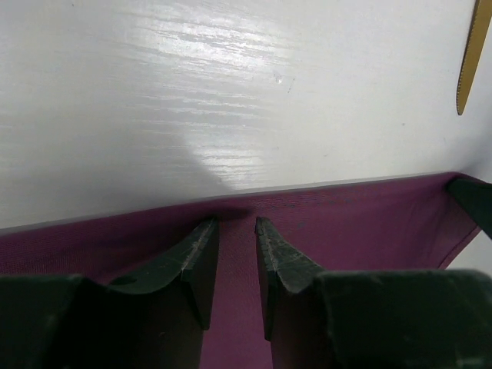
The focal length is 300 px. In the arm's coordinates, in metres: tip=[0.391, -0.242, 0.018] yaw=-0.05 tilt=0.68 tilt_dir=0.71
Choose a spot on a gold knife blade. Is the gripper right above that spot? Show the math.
Gold knife blade: pixel (469, 65)
Going straight down, the gripper lands at: (232, 217)
Error right in the picture ≈ 0.189 m
Error up in the picture ≈ 0.066 m
Picture right, in the arm's axes = (cos(yaw), sin(yaw)) = (cos(-0.05), sin(-0.05)) = (0.999, -0.050)
Picture up, in the arm's axes = (-sin(yaw), cos(yaw)) = (0.050, 0.999)
Move = error right × picture right + error up × picture up = 0.189 × (0.999, -0.050) + 0.066 × (0.050, 0.999) = (0.192, 0.056) m
Goal = tip + move = (0.391, -0.242) + (0.192, 0.056) = (0.583, -0.186) m
Distance to move = √(0.192² + 0.056²) = 0.200 m
Lined up (within 0.02 m)? 0.200 ≥ 0.02, so no
